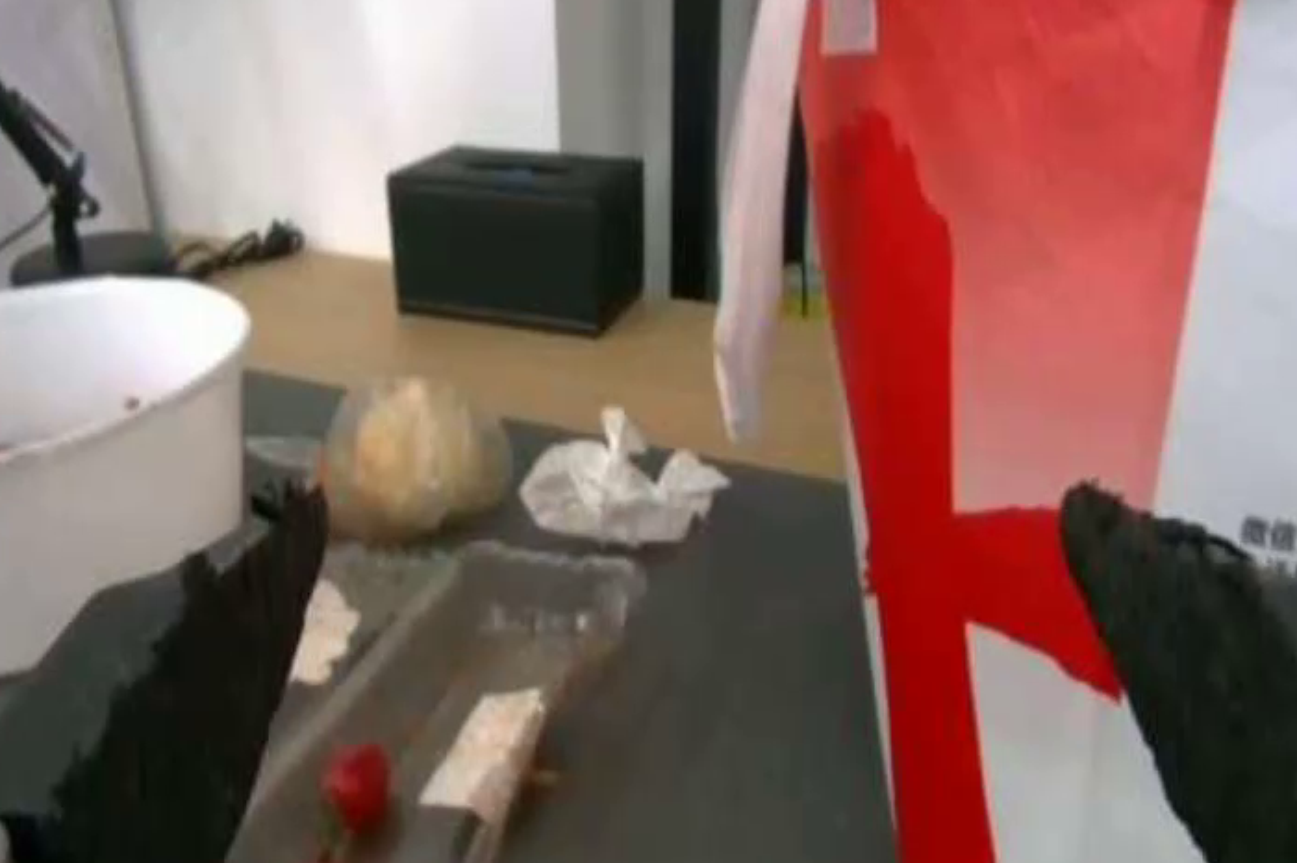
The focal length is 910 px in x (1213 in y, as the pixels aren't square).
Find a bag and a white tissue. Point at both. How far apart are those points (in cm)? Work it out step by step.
Bag: pixel (1158, 123), depth ≈ 16.6 cm
White tissue: pixel (584, 487), depth ≈ 47.0 cm
Offset across the image ≈ 12.8 cm
Depth offset = 47.0 - 16.6 = 30.4 cm
Distance = sqrt(offset across the image^2 + depth offset^2) = sqrt(12.8^2 + 30.4^2) = 33.0 cm
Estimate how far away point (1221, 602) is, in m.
0.092
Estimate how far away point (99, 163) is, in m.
1.052
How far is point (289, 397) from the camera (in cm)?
68.0
